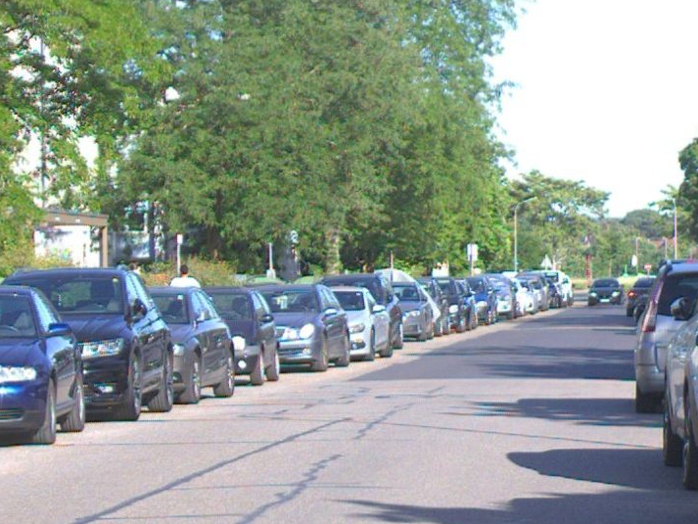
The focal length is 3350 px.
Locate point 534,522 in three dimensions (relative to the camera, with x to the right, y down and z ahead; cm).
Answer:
(114, 159, 2062)

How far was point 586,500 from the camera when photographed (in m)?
22.5

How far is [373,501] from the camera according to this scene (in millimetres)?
21849

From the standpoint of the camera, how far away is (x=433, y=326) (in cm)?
7038

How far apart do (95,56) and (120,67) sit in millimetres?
5240

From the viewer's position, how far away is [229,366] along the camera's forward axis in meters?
40.1

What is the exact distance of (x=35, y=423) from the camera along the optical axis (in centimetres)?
2890

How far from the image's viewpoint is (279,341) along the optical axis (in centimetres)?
4775

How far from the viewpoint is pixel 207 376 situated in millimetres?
39416

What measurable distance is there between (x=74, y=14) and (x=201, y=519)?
42.9 metres

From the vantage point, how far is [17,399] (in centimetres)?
2878

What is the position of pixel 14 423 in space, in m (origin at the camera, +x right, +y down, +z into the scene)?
(-2.89, 1.38, 28.90)

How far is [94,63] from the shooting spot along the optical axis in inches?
2697

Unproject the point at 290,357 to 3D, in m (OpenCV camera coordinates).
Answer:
(-0.84, 1.35, 47.94)
